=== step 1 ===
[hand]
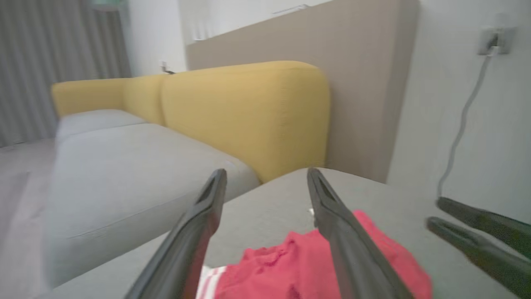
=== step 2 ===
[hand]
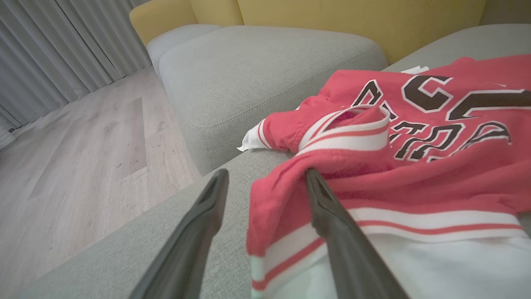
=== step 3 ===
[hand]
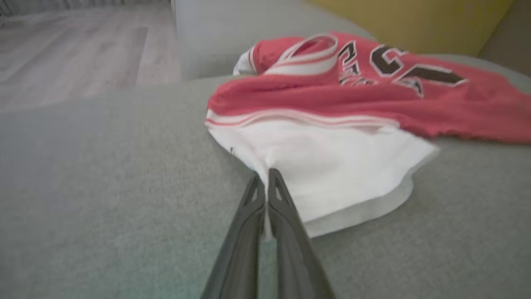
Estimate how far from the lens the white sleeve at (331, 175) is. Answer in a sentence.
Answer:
I'd estimate 5.2 inches.
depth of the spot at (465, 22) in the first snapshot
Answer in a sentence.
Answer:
It's about 25.5 inches away.
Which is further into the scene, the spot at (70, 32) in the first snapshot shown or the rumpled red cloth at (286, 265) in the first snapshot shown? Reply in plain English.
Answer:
The spot at (70, 32) in the first snapshot shown, by depth.
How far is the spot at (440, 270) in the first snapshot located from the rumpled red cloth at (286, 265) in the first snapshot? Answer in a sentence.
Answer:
I get 8.4 inches.
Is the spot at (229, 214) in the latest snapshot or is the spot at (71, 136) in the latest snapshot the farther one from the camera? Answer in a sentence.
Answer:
The spot at (71, 136) in the latest snapshot is farther.
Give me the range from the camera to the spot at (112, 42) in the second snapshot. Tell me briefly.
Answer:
Looks like 98.4 inches.
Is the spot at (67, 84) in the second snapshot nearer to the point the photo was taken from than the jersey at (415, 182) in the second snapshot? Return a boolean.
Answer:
false
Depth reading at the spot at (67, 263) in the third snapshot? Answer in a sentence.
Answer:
It's roughly 3.8 inches from the lens.
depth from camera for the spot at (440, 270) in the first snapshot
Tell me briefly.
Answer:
About 10.2 inches.
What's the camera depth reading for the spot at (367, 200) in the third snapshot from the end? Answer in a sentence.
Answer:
The camera is 16.5 inches from the spot at (367, 200) in the third snapshot from the end.
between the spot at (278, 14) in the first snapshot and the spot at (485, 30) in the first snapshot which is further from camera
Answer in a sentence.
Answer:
The spot at (278, 14) in the first snapshot, it's more distant.
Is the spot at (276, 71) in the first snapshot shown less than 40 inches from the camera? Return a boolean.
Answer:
true
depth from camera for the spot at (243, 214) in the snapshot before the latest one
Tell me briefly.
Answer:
Close to 7.1 inches.
